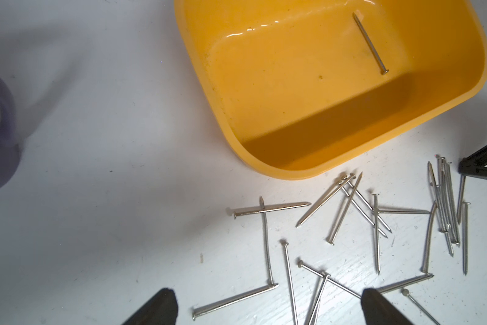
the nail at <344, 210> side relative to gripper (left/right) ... Right
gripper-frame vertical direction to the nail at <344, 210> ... Down
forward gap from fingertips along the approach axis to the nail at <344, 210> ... 0.10 m
